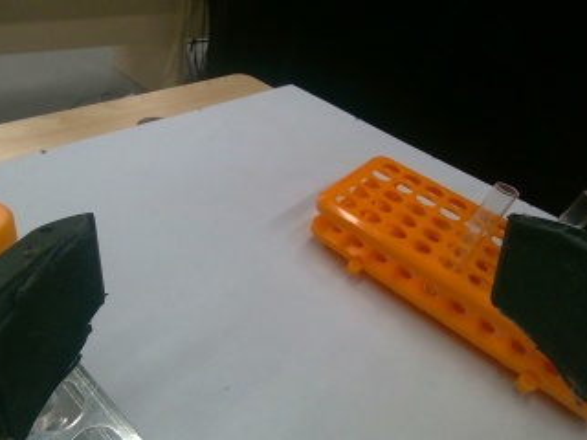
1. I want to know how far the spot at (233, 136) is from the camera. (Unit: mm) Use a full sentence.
The distance from the camera to the spot at (233, 136) is 465 mm.
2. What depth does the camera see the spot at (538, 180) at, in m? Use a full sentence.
The spot at (538, 180) appears at a camera distance of 0.999 m.
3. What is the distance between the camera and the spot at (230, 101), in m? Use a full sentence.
In camera coordinates, the spot at (230, 101) has a depth of 0.539 m.
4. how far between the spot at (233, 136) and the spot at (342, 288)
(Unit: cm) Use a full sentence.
The direct distance between the spot at (233, 136) and the spot at (342, 288) works out to 23.6 cm.
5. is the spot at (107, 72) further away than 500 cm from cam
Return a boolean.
False
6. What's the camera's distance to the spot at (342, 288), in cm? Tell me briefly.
The depth of the spot at (342, 288) is 32.2 cm.
